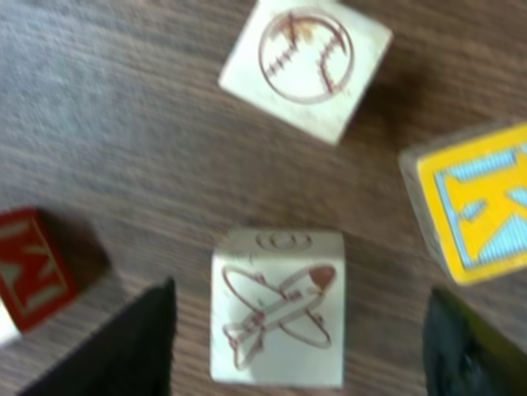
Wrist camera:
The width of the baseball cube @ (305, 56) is 3.0 cm.
